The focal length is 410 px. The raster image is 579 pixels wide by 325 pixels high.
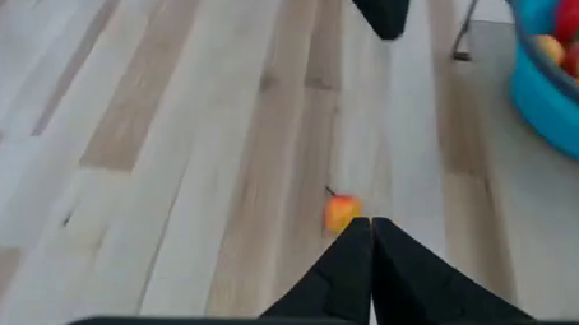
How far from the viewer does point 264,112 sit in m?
0.396

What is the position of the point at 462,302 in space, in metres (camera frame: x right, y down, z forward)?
(0.026, 0.021, 0.060)

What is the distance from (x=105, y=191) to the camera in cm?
35.2

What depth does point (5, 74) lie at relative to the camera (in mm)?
427

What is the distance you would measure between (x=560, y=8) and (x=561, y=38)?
2.5 cm

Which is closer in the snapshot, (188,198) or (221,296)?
(221,296)

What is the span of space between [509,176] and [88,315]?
12.47 inches

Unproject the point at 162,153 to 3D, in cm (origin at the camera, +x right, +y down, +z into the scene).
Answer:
(-10.8, -0.8, 37.2)

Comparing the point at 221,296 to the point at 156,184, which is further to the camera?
the point at 156,184

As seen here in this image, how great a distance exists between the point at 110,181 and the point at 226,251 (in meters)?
0.118

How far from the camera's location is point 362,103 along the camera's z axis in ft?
1.314

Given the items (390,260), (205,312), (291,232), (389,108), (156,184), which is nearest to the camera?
(390,260)

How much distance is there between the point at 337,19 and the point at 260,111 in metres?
0.160

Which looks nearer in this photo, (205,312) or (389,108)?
(205,312)

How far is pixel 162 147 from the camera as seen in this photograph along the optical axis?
37.5 cm

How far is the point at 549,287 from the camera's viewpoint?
0.827 ft

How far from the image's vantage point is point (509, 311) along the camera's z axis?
5.8 centimetres

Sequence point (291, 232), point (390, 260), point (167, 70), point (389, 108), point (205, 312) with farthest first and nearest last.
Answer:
point (167, 70) > point (389, 108) > point (291, 232) > point (205, 312) > point (390, 260)

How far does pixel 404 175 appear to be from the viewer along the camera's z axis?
354 millimetres

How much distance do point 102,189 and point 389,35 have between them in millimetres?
260

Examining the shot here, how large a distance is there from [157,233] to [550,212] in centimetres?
29.2

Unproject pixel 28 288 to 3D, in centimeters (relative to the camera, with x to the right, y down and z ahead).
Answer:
(-18.1, 8.8, 30.9)

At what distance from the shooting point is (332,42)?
451 millimetres
